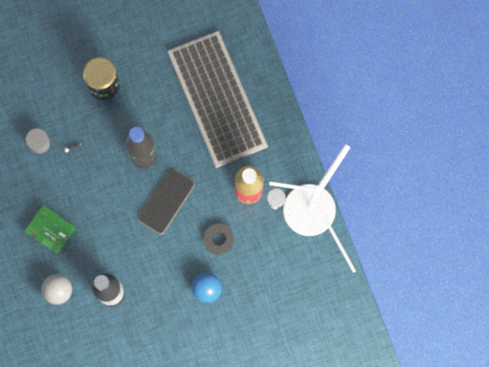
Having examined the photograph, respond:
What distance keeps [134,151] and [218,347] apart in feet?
1.585

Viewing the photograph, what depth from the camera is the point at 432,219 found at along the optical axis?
385.6 centimetres

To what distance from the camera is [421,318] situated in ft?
12.465

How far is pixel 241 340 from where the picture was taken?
112.49 inches

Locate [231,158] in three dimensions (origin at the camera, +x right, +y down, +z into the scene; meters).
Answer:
(-0.029, -0.057, 2.922)

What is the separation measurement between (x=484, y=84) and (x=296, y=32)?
0.607 metres

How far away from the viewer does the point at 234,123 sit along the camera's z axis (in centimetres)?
293.4

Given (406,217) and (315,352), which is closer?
(315,352)

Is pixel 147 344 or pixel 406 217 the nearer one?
pixel 147 344

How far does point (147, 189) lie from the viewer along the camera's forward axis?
114.98 inches

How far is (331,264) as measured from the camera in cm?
289.1

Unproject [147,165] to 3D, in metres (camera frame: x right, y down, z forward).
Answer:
(-0.221, -0.041, 2.902)

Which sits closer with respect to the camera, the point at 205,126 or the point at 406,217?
the point at 205,126

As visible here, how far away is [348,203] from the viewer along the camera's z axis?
12.674 feet

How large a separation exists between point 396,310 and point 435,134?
1.823 ft

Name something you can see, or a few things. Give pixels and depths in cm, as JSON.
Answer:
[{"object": "keyboard", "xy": [217, 99], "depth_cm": 294.8}]

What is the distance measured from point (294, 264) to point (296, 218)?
0.107 meters

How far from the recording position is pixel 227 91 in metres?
2.948
